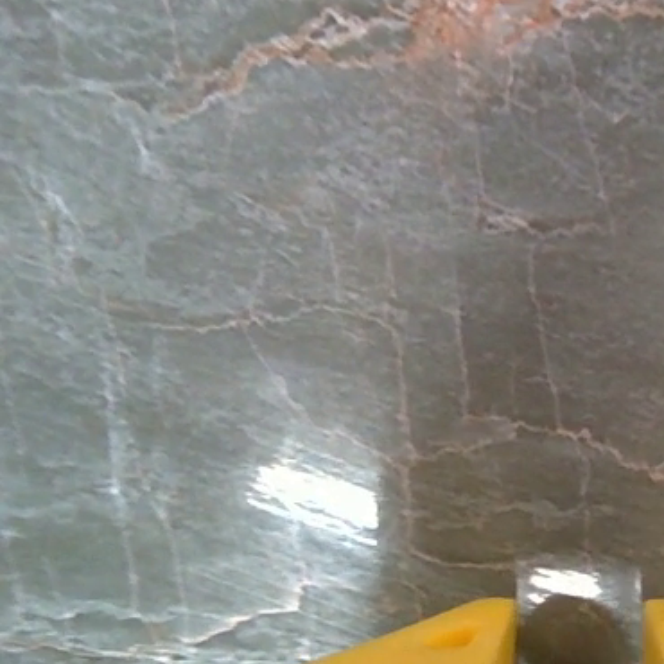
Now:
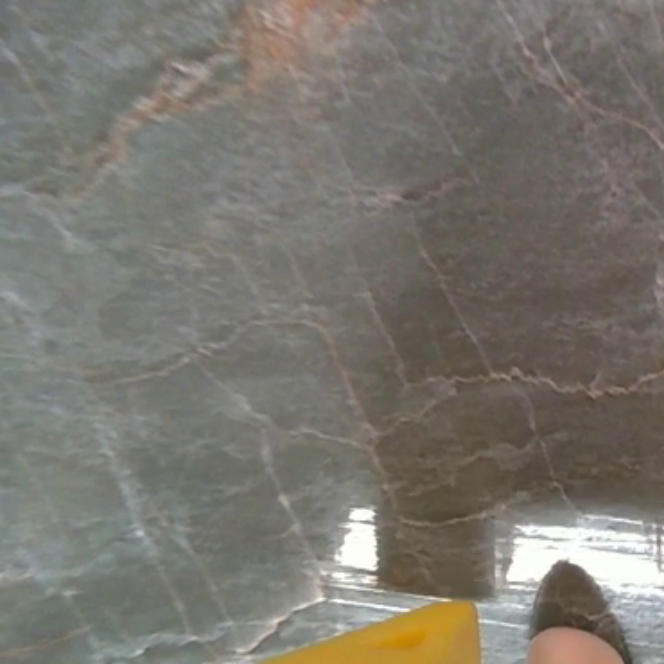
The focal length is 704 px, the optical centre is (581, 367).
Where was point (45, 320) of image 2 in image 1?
[86, 236]
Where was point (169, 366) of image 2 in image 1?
[211, 325]
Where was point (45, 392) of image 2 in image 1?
[58, 312]
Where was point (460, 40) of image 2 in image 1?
[646, 86]
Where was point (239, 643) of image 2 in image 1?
[187, 632]
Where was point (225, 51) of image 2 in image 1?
[392, 15]
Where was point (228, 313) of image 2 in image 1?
[298, 288]
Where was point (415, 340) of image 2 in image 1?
[491, 372]
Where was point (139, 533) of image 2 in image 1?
[113, 490]
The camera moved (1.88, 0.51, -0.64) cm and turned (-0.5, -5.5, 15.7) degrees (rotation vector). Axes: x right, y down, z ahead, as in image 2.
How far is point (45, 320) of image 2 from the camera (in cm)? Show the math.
Match in image 1: (86, 236)
Lens distortion: too large to triangulate
Depth by eye ≈ 8.8 cm
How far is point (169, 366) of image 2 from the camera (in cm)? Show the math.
Match in image 1: (211, 325)
Lens distortion: small
Corrected for the turn = (211, 325) rotated by (0.5, 5.5, -15.7) degrees = (294, 409)
Shift in x = 294 - 169 = 125 px
Pixels from centre = 294 - 581 = -287 px
Depth = (focal length · move right - pixels from centre · move ahead) / shift = (704 · 1.88 - (-287) · (-0.64)) / 125 = (1323.52 - 183.68) / 125 = 1139.84 / 125 = 9.1 cm
